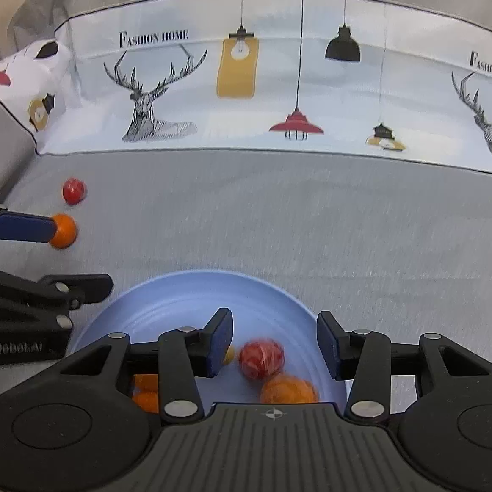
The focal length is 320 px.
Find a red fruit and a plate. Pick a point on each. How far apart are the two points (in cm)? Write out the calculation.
Red fruit: at (262, 357), depth ≈ 20.1 cm
Plate: at (170, 302), depth ≈ 25.0 cm
Gap in the image plane ≈ 8.2 cm
Depth gap = 25.0 - 20.1 = 4.9 cm
Straight-line distance = sqrt(gap in the image plane^2 + depth gap^2) = sqrt(8.2^2 + 4.9^2) = 9.6 cm
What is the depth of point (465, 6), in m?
0.364
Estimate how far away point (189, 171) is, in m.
0.392
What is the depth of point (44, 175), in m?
0.386
